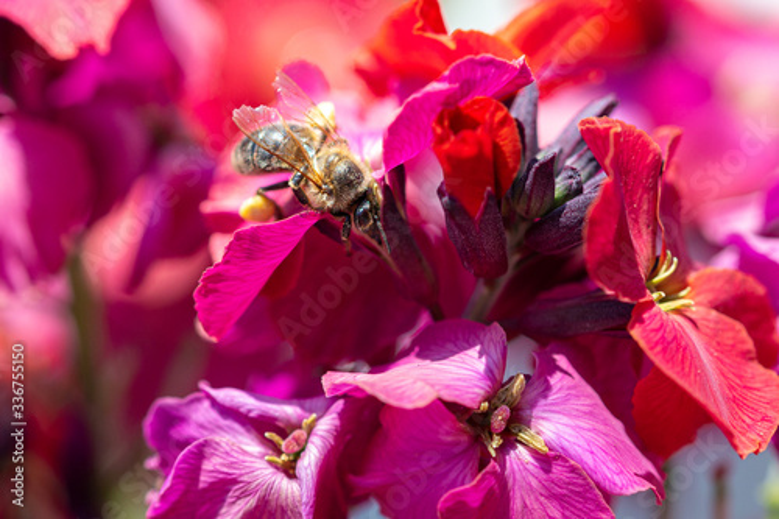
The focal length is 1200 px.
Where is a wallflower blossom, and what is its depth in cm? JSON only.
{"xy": [491, 434], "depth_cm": 8.9}
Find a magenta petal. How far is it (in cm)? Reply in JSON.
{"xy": [435, 368], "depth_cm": 8.7}
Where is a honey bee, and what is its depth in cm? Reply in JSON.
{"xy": [309, 159], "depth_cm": 9.5}
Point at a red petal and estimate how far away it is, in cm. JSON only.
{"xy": [622, 208], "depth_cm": 8.6}
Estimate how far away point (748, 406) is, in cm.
8.9
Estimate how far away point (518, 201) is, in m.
0.093
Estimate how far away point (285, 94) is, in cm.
9.9
